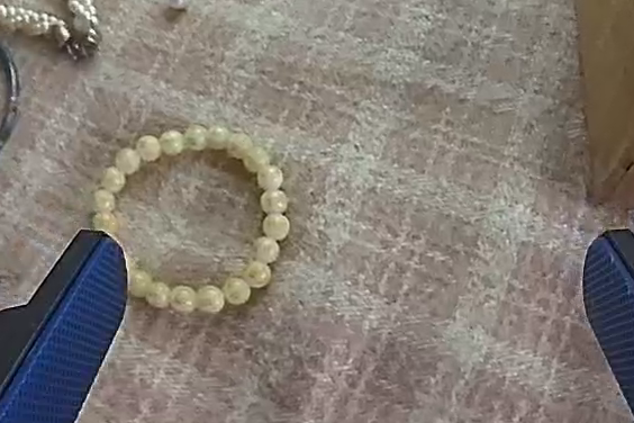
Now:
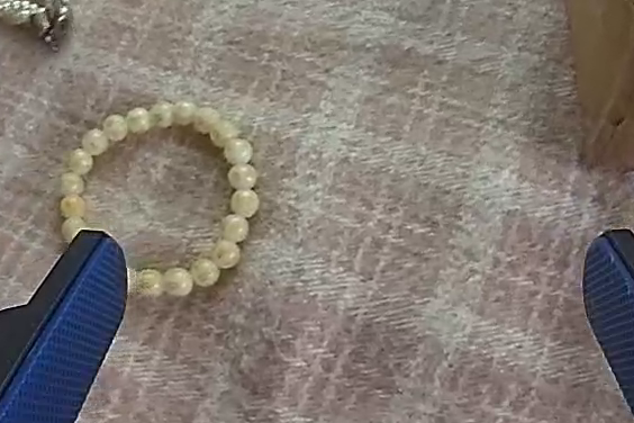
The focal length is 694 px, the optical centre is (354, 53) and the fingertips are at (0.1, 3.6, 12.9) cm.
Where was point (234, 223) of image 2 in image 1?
[265, 245]
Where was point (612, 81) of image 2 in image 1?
[627, 128]
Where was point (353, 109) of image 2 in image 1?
[380, 142]
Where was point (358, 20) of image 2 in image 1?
[384, 57]
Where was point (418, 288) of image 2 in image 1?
[438, 311]
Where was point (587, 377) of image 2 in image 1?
[591, 396]
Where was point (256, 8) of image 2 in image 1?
[288, 40]
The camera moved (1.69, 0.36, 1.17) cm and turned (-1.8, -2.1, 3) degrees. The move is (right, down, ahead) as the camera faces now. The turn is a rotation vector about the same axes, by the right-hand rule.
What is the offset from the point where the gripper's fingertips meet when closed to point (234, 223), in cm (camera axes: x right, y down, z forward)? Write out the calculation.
Same point in image 1: (265, 245)
Lens distortion: small
Without the rotation = (265, 245) rotated by (1.8, 2.1, -3) degrees = (301, 225)
Parallax in x = 301 − 234 = 67 px
Pixels from centre = 301 − 354 = -53 px
Depth = (focal length × move right − pixels from centre × move ahead) / parallax = (694 × 1.69 − (-53) × 1.17) / 67 = (1172.86 − (-62.01)) / 67 = 1234.87 / 67 = 18.4 cm
Right of the camera ≈ -3.3 cm
Down from the camera ≈ 4.7 cm
Offset = (right, down, depth) − fingertips = (-3.3, 4.7, 18.4) − (0.1, 3.6, 12.9) = (-3.4, 1.1, 5.5) cm
Would the fingertips close on that exact spot? no
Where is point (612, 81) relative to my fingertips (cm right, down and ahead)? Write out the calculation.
Same point in image 1: (627, 128)
Lens distortion: too large to triangulate
Depth by eye ≈ 15.8 cm
Right of the camera ≈ 6.2 cm
Down from the camera ≈ 0.7 cm
Offset = (right, down, depth) − fingertips = (6.2, 0.7, 15.8) − (0.1, 3.6, 12.9) = (6.1, -2.9, 2.9) cm
Would the fingertips close on that exact spot? no
